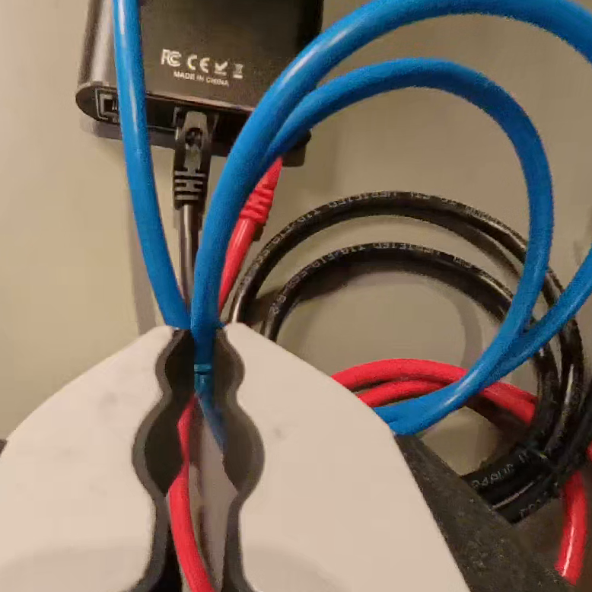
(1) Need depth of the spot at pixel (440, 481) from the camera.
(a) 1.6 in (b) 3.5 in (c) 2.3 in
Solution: (b)
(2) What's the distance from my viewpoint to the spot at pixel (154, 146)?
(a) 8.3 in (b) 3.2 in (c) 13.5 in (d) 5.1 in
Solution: (a)
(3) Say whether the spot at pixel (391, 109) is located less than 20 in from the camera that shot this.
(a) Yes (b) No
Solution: (a)
